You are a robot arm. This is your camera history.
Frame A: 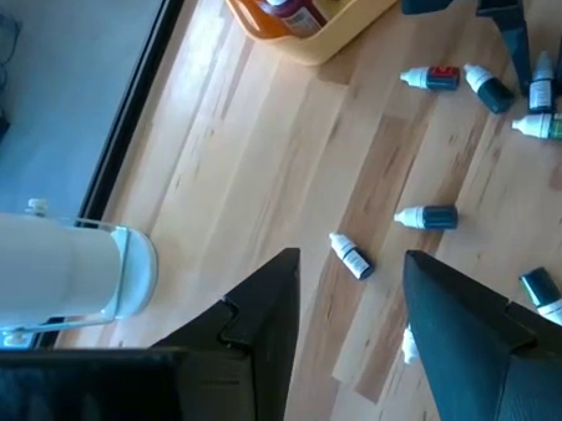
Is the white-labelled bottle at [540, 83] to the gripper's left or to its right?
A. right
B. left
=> A.
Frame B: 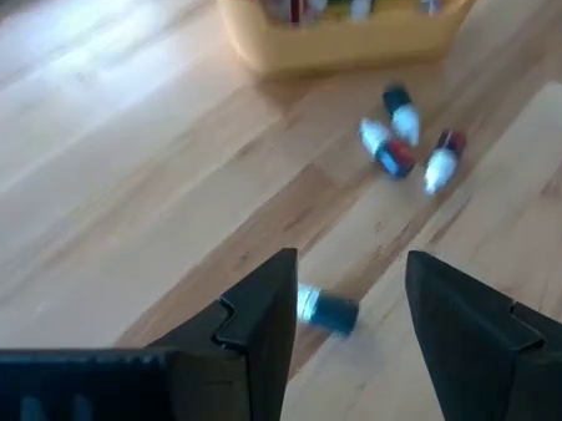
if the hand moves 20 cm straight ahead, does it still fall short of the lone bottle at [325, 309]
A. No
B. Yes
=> A.
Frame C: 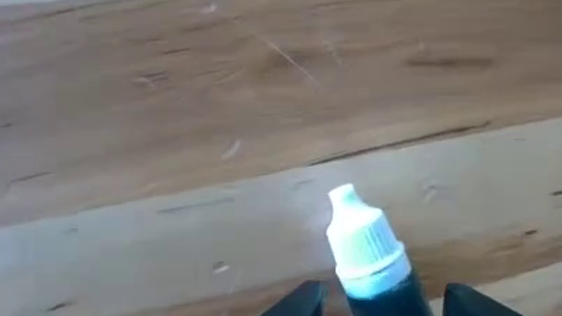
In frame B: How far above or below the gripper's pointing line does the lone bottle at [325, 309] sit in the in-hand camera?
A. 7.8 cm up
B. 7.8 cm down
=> B.
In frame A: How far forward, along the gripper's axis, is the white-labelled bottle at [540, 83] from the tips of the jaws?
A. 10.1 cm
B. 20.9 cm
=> B.
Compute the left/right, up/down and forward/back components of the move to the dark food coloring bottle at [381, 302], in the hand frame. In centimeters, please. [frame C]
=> 0.3 cm left / 0.1 cm up / 0.1 cm back.
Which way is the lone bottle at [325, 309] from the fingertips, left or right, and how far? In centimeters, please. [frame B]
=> 0.8 cm left.
